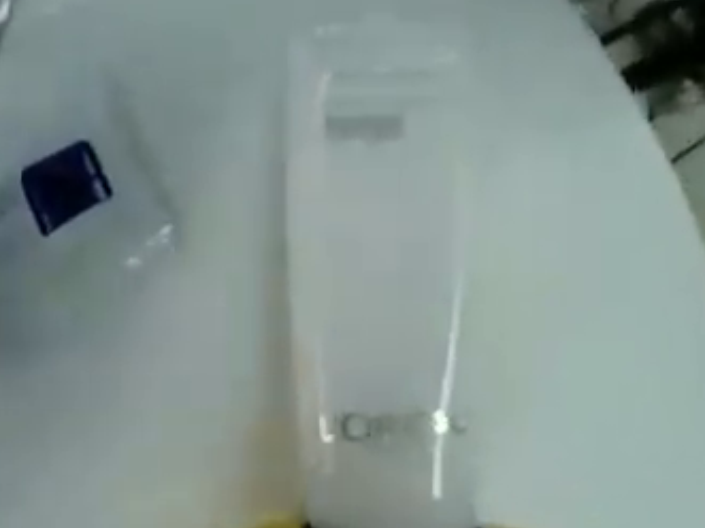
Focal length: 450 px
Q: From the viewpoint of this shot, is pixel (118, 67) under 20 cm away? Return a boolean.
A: true
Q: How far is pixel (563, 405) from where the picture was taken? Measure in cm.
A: ~15.6 cm
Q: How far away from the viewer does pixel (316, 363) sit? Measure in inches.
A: ~4.2 in
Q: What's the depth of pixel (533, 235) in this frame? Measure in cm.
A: ~16.0 cm
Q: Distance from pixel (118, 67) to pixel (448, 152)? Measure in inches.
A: ~4.0 in
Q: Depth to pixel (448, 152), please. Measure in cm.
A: ~11.8 cm
